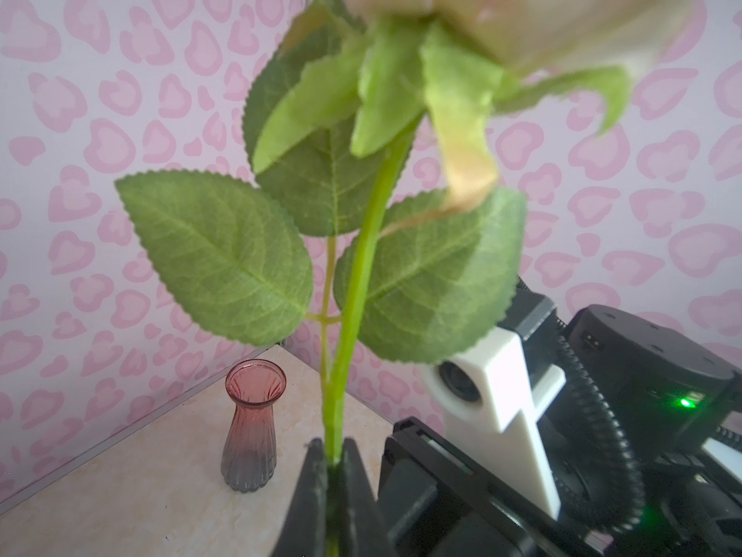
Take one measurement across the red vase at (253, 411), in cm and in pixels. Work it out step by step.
Actual size ≈ 23.0 cm
Opposite edges: (250, 491), (256, 359)
Apparent size = √((256 - 250)² + (491 - 359)²) = 132 px
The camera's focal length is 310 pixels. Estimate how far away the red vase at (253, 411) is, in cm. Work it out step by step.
Depth = focal length × actual size / apparent size = 310 × 23.0 / 132 = 54.0 cm
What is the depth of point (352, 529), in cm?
6.2
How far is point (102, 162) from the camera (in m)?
0.476
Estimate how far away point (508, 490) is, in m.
0.134
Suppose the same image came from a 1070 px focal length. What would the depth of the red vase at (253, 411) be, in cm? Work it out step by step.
Depth = focal length × actual size / apparent size = 1070 × 23.0 / 132 = 186.4 cm
